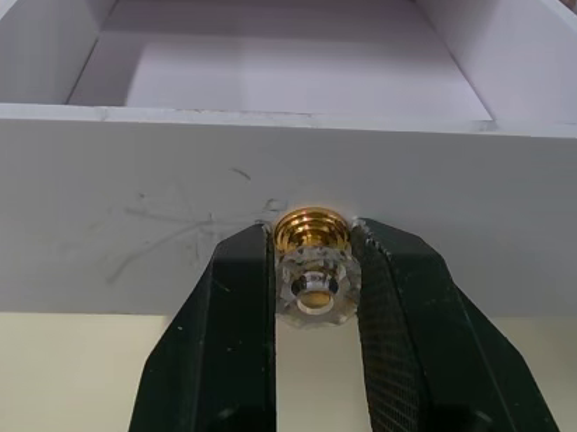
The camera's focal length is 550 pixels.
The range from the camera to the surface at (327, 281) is nine centimetres.
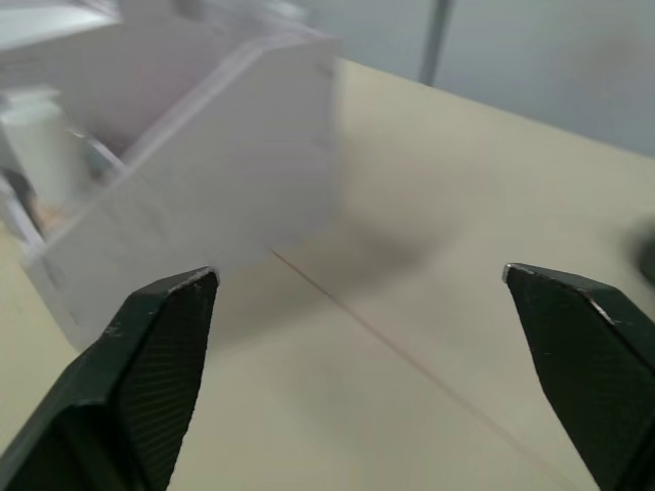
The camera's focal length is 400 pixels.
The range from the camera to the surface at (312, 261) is twenty-eight centimetres.
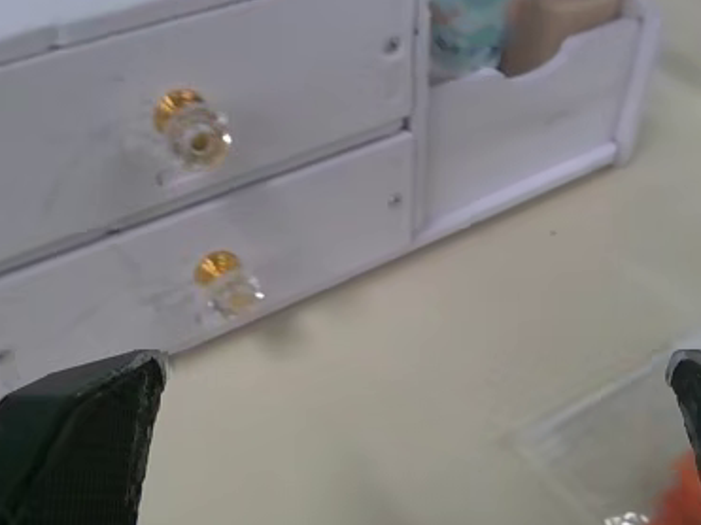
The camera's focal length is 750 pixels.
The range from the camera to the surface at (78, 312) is twenty-two centimetres.
